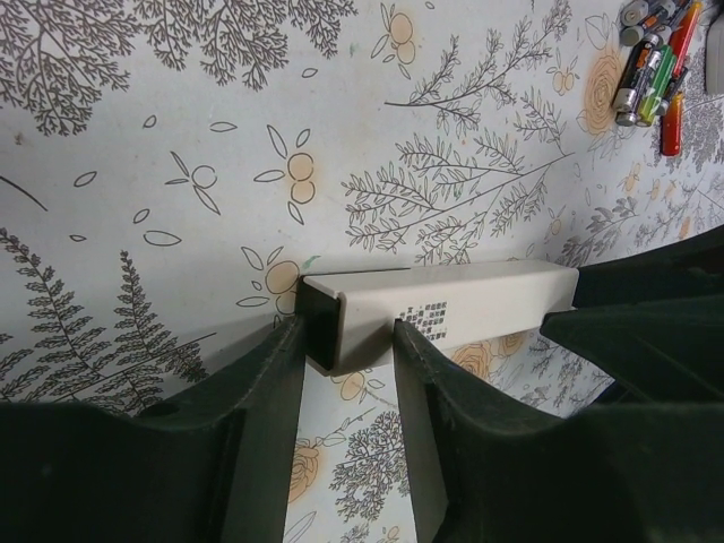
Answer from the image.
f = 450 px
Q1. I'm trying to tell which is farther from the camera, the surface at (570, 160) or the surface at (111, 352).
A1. The surface at (570, 160).

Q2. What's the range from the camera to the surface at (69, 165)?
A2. 0.105 meters.

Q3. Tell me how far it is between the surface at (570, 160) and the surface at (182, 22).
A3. 0.207 meters.

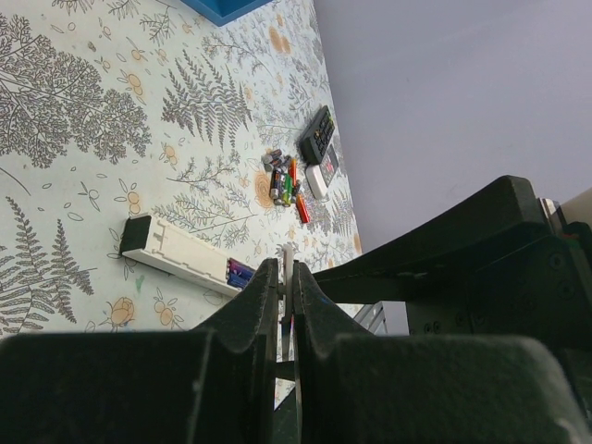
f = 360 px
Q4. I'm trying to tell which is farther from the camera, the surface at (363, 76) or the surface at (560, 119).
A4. The surface at (363, 76).

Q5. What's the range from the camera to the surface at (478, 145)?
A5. 0.703 meters.

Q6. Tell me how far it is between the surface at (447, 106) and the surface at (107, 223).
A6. 0.693 meters.

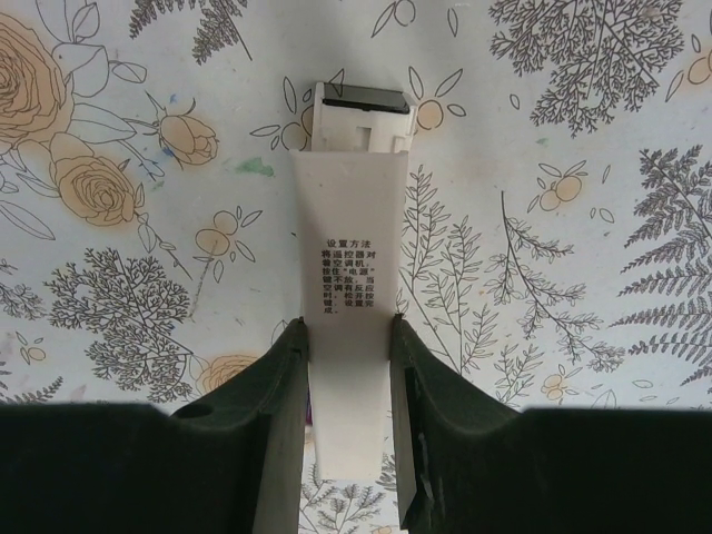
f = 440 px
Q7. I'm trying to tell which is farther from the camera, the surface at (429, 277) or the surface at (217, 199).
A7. The surface at (429, 277).

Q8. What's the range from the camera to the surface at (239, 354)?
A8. 0.198 meters.

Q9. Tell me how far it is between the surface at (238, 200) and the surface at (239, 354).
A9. 0.075 meters.

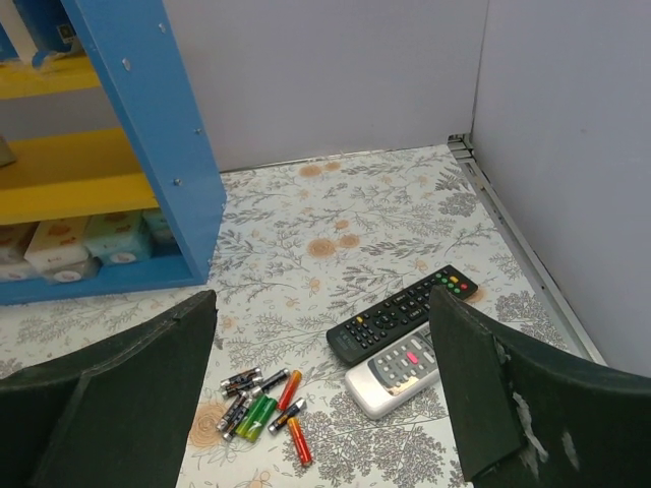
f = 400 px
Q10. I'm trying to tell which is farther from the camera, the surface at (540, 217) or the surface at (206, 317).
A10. The surface at (540, 217).

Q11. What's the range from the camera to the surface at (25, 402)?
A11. 0.056 meters.

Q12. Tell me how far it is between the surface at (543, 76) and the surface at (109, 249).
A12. 0.593 meters.

